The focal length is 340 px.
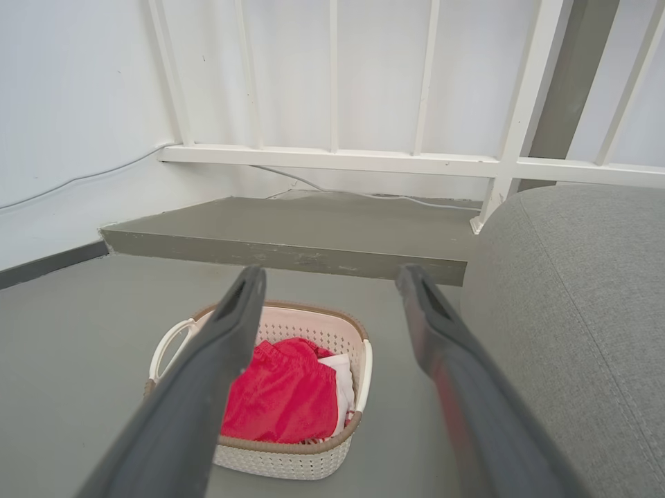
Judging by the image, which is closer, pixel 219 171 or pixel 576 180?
pixel 576 180

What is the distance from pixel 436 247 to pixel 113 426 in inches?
28.16

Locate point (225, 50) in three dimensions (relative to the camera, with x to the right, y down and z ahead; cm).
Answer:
(-27.3, -51.0, 84.8)

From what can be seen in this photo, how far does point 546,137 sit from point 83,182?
1203mm

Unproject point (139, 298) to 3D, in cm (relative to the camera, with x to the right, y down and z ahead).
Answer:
(-44.9, 11.6, 77.4)

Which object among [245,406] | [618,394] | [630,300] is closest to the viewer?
[618,394]

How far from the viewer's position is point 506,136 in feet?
2.419

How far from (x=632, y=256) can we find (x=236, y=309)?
0.388m

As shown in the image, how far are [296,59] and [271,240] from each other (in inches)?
20.07

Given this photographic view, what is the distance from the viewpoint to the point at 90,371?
610 mm

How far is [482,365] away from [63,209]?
1021 mm

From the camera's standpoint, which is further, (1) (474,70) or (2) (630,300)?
(1) (474,70)

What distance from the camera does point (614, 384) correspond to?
0.786 ft

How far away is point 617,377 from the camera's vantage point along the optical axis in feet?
0.793

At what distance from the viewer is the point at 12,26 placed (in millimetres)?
603

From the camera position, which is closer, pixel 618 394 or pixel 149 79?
pixel 618 394

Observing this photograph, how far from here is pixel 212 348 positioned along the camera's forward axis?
0.247 feet

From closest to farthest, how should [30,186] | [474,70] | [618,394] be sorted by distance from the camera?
[618,394]
[30,186]
[474,70]

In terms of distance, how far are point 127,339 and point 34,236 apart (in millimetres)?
408

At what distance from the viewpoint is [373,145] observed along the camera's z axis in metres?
1.019

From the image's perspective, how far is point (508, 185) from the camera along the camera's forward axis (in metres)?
0.788

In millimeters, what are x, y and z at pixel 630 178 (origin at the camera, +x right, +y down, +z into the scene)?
(643, -152, 727)

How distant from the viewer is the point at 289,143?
105.5cm
